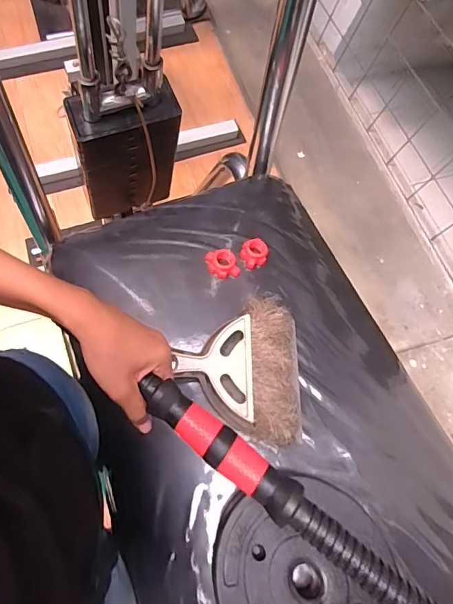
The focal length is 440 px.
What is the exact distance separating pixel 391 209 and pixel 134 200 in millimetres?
867

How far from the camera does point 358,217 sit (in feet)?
4.717

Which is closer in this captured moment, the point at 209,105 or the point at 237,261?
the point at 237,261

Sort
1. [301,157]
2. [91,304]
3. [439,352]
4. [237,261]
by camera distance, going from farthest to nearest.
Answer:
[301,157]
[439,352]
[237,261]
[91,304]

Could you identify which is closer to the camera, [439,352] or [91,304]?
[91,304]

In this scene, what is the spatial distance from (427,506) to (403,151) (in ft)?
3.782

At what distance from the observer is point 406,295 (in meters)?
1.409

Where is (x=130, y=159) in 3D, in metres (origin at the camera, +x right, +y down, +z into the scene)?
(-0.203, -0.305, 0.866)

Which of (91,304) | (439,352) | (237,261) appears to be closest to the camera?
(91,304)

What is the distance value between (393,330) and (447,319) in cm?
16.1

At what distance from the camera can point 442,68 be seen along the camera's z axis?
6.176ft

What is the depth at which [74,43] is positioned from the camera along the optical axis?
1387mm

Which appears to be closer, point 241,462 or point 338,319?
point 241,462

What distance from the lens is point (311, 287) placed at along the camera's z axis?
70.6 cm

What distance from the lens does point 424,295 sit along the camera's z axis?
141.9cm

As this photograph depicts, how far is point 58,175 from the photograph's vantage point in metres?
1.297

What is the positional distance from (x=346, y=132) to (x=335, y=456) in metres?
1.206

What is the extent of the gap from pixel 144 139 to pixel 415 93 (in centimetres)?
152.8

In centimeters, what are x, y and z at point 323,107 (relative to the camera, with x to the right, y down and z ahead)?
(34.1, -70.3, 152.9)

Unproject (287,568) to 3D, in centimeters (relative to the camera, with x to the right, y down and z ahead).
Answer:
(5.6, 27.2, 54.5)

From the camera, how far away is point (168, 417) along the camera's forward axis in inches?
15.16

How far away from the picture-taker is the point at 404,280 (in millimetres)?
1422

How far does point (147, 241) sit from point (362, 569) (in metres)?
0.487
